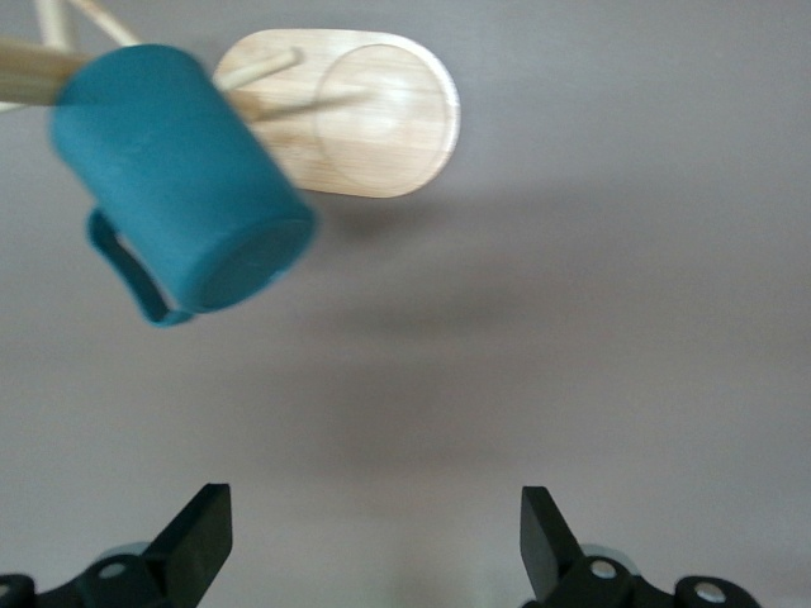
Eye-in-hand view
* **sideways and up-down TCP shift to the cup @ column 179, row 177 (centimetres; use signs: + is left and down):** 8.3, -11.2
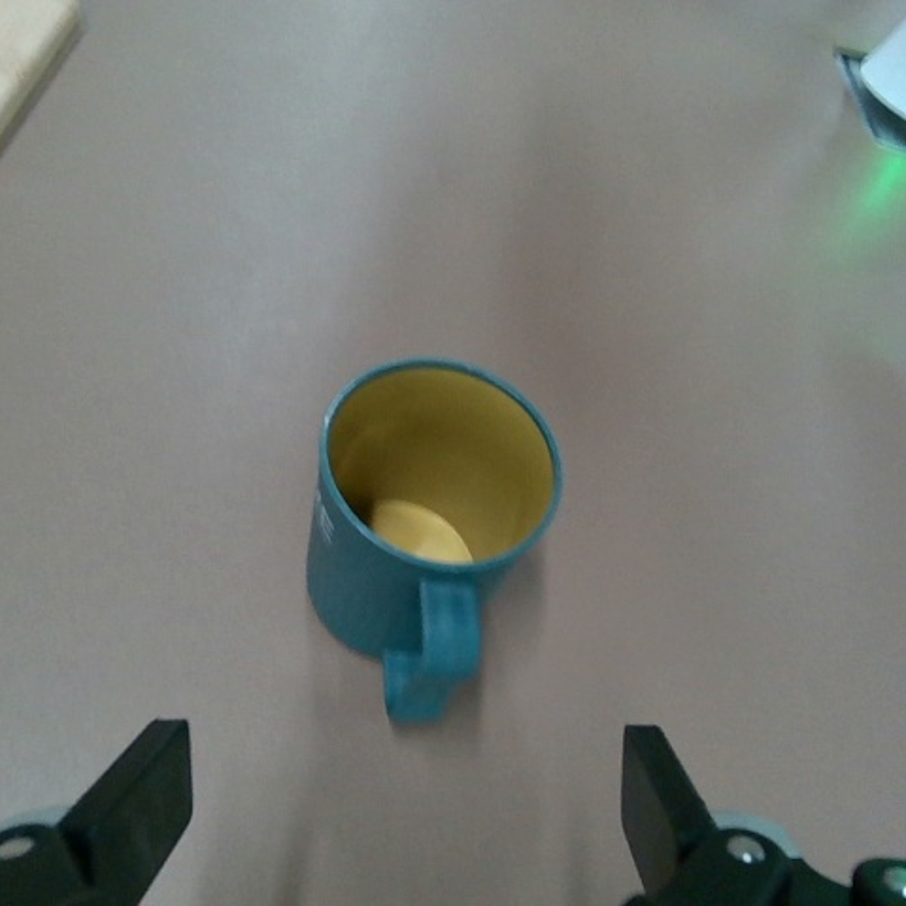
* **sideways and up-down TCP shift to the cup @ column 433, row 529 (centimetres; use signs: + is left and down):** 0.0, -1.8
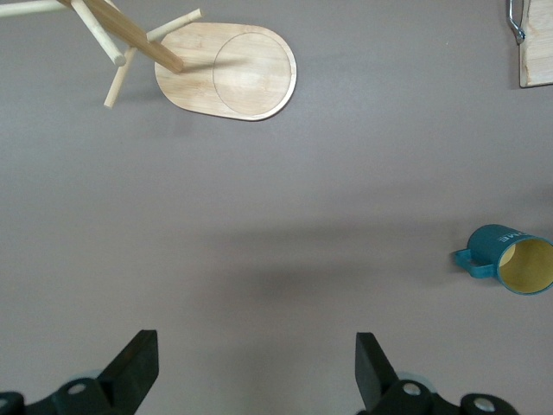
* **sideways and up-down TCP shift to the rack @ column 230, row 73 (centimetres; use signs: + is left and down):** 6.4, -24.0
